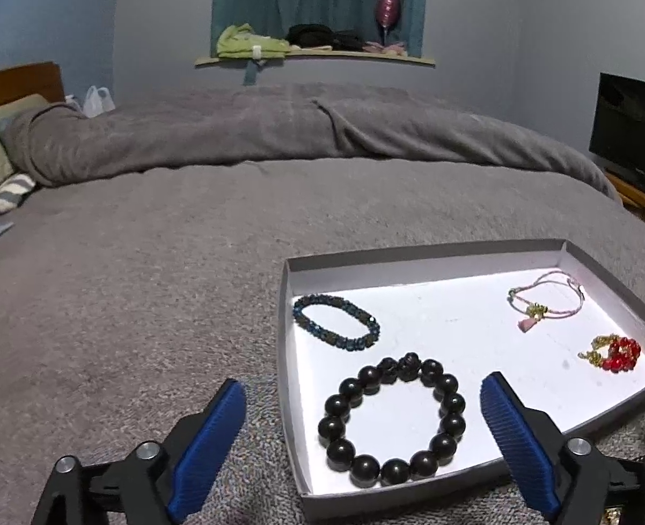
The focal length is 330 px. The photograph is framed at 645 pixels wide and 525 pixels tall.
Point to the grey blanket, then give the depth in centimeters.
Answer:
(150, 287), 30.1 centimeters

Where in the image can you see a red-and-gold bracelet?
(614, 354)

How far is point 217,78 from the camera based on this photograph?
1916mm

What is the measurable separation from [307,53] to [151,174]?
1.73 m

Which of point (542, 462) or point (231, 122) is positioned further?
point (231, 122)

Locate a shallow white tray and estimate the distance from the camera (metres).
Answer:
[472, 254], 0.280 metres

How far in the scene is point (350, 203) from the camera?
455 millimetres

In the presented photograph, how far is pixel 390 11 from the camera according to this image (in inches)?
80.79

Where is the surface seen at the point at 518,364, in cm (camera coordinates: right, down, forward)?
(13.5, 7.0, 19.3)

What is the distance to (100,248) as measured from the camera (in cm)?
38.3

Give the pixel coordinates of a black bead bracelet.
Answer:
[393, 419]

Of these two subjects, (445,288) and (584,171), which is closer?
(445,288)

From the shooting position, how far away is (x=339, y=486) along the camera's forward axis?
0.13m

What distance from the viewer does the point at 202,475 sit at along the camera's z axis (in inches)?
2.71

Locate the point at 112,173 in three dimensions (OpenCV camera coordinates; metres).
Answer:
(-0.545, -0.237, 0.705)

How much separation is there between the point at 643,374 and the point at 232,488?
306 millimetres

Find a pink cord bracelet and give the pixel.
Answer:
[545,299]

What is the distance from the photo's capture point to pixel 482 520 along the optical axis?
0.10 m

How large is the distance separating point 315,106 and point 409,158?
258 millimetres

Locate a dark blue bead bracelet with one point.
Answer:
[336,322]

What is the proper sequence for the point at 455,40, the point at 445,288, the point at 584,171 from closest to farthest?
the point at 445,288 < the point at 584,171 < the point at 455,40

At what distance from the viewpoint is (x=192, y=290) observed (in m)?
0.29

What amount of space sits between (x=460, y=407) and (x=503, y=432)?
0.09 m
